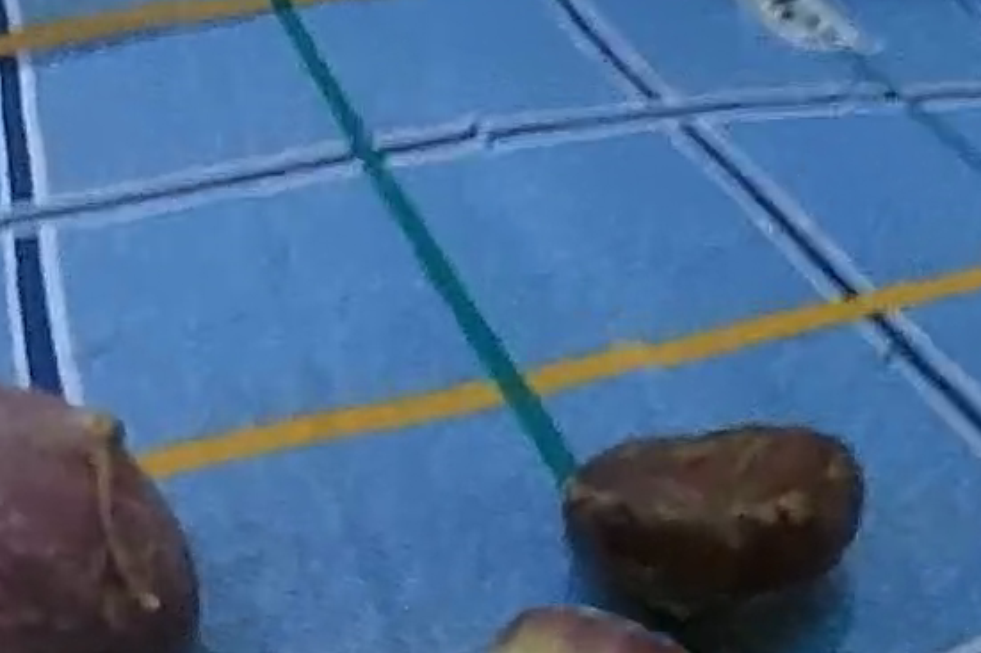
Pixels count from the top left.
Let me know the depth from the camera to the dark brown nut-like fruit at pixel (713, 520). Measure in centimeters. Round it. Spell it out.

Fourteen centimetres

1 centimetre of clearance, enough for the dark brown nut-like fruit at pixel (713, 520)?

No

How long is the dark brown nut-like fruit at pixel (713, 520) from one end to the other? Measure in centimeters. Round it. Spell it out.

Four centimetres

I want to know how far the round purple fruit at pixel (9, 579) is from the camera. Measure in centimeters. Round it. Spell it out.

Ten centimetres

